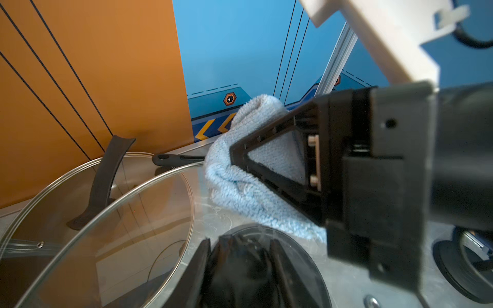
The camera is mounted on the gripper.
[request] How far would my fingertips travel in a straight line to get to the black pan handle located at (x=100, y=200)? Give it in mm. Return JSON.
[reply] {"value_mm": 297}
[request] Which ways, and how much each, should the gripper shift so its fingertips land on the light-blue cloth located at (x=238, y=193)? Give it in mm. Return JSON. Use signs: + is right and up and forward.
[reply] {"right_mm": -2, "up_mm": 3, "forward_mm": 41}
